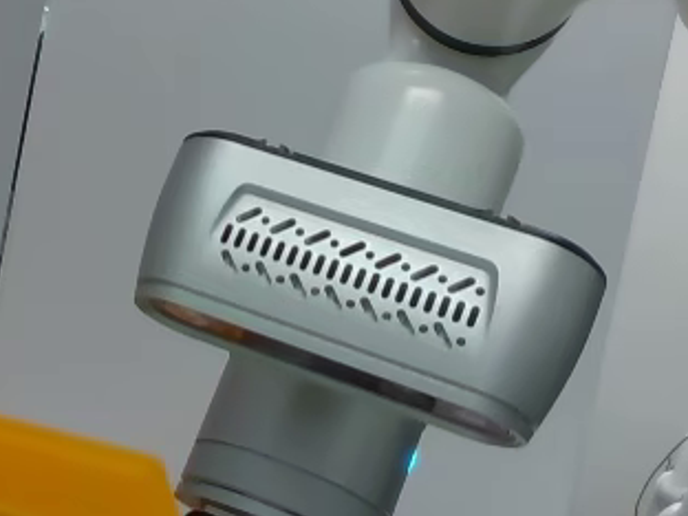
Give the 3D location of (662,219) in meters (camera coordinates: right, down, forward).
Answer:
(0.580, -0.071, 2.576)

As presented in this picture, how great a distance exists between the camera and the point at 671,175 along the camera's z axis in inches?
101.24

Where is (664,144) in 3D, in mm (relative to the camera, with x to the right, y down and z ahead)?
(583, -208, 2573)

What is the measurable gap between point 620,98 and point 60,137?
363mm

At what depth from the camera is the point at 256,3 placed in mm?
882

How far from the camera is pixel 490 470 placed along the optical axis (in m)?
0.867

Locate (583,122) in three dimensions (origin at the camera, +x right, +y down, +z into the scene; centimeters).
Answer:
(14.7, -8.4, 86.0)

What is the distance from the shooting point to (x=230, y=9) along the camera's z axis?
34.79 inches

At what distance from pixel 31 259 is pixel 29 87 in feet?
0.388

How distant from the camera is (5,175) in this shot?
0.896m

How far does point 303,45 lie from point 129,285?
0.645ft

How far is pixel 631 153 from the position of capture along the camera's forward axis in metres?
0.859

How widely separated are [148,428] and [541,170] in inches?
12.04

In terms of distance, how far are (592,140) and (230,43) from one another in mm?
238

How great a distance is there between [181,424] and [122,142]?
0.638 ft

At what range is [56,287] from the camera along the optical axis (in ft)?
2.957

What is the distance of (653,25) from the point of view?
0.858 metres

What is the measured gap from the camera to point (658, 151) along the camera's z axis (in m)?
2.576
